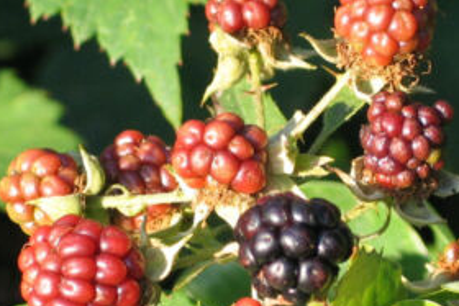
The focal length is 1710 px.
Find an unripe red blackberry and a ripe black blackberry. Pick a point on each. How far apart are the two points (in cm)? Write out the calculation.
Unripe red blackberry: at (82, 275), depth ≈ 23.2 cm
Ripe black blackberry: at (292, 246), depth ≈ 22.8 cm
Gap across the image ≈ 2.9 cm
Depth gap = 23.2 - 22.8 = 0.4 cm
Straight-line distance = √(gap across the image² + depth gap²) = √(2.9² + 0.4²) = 2.9 cm
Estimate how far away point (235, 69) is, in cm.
26.4
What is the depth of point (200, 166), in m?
0.239
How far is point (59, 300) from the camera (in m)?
0.238
